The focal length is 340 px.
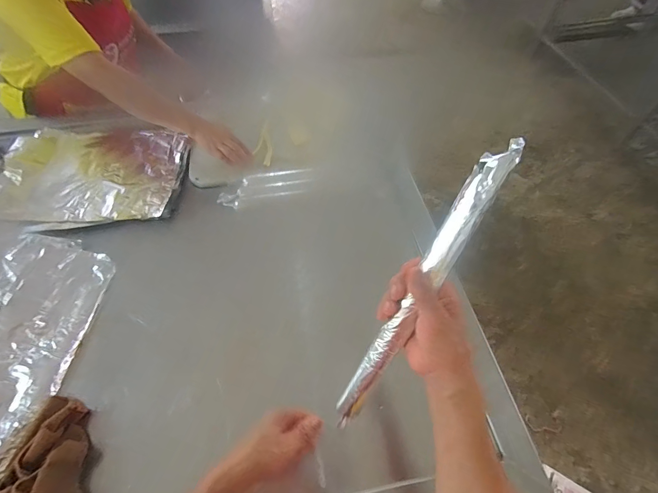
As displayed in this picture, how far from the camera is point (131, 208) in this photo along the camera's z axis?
788mm

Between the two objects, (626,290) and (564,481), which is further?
(626,290)

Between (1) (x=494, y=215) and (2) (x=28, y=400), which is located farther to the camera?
(1) (x=494, y=215)

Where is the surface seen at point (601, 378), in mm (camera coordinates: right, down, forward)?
(1076, 522, 1357)

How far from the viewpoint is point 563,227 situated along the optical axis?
1.824 m

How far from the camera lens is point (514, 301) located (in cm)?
167.8

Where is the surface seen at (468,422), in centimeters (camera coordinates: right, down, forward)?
(14.2, 17.9, 34.9)

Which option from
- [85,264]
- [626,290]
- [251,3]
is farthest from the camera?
[251,3]

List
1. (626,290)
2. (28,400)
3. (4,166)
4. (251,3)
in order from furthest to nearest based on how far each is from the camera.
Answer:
(251,3)
(626,290)
(4,166)
(28,400)

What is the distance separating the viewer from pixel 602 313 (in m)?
1.564

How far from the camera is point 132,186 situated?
2.738ft

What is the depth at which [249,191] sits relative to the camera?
2.703 feet

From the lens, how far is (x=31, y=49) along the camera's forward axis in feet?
2.691

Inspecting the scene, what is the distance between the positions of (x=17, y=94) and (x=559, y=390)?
2098 millimetres

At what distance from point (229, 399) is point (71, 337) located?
30.8 cm

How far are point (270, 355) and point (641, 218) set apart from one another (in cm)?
212.6

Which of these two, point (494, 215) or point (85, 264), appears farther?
point (494, 215)

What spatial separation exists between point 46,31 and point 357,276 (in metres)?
0.902

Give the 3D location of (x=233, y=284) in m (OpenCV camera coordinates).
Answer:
(-0.208, 0.083, 0.747)

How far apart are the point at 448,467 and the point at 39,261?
2.564 feet

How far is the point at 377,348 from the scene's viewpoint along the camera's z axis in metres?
0.422

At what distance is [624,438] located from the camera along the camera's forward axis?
127.8cm

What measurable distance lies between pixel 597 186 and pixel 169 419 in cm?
241.1
